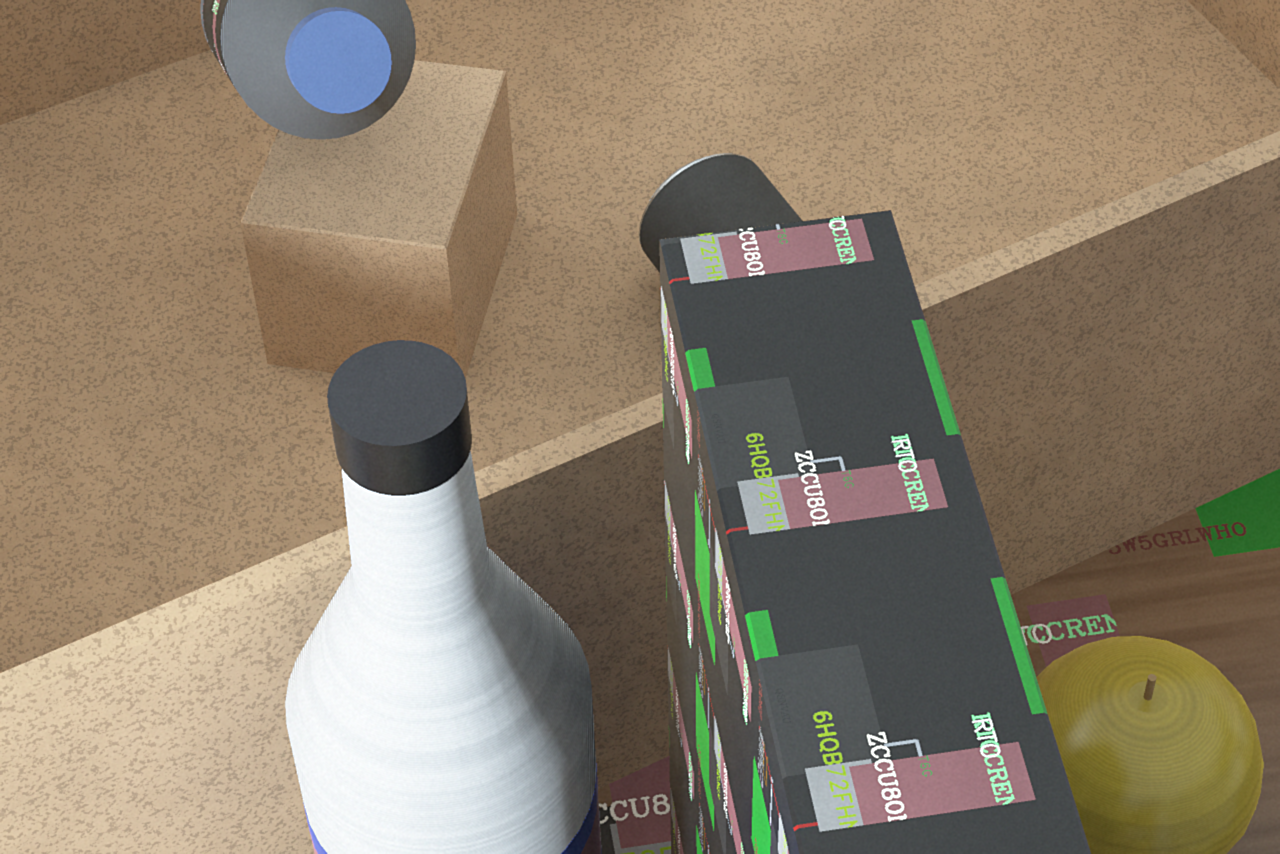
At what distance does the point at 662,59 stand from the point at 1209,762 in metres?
0.42

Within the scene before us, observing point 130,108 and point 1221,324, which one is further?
point 130,108

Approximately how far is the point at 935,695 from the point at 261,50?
0.37 m

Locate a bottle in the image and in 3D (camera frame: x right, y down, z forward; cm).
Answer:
(314, 59), at (-9.5, -10.7, 76.7)

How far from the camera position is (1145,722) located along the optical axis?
77.7cm

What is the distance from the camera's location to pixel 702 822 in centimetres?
68.6

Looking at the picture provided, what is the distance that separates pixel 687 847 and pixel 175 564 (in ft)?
0.82

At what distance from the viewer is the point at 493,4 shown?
1.09 metres

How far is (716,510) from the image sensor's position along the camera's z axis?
55.7 cm

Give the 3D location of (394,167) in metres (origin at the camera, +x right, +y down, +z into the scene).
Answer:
(-0.087, -0.092, 0.924)

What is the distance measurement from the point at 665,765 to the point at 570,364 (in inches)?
6.91

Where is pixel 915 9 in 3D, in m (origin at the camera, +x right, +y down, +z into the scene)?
(0.114, -0.173, 1.087)

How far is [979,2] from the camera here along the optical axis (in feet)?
3.57

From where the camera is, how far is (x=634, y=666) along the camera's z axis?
809mm

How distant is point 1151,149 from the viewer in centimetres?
103.1

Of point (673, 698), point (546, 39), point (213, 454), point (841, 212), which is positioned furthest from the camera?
point (546, 39)

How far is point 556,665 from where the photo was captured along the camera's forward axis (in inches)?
24.96

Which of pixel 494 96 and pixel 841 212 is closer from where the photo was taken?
pixel 494 96
